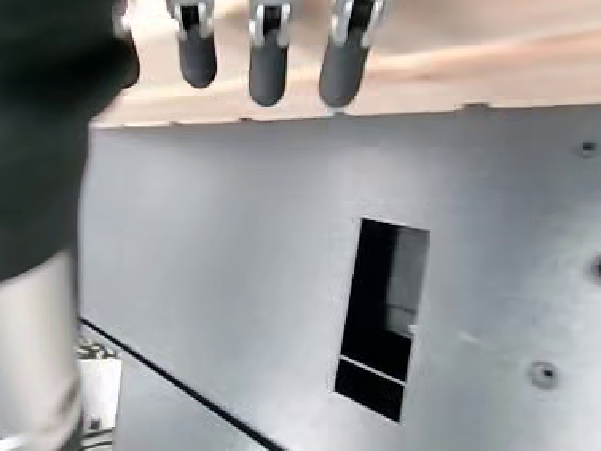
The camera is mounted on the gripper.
Question: Seen from the camera, which is farther off, the point at (480, 231) or the point at (324, 2)?
Answer: The point at (480, 231).

Question: Which of the point at (292, 402) or the point at (402, 0) is the shorter distance from the camera?
Answer: The point at (402, 0).

Question: Depth to the point at (136, 75), please.
Answer: 6.5 cm.

Question: Range to the point at (474, 246)?
Answer: 21.1 cm.

Question: So how far away from us is the point at (498, 47) in this picture?
Answer: 15.1 cm.

Question: How long would a straight line from the point at (480, 231) to the point at (292, 402) be?
Answer: 12.1 cm.

Question: How far would I have to move to get from the point at (402, 0) to the point at (136, 75) in a straight line?
Answer: 8.8 cm.

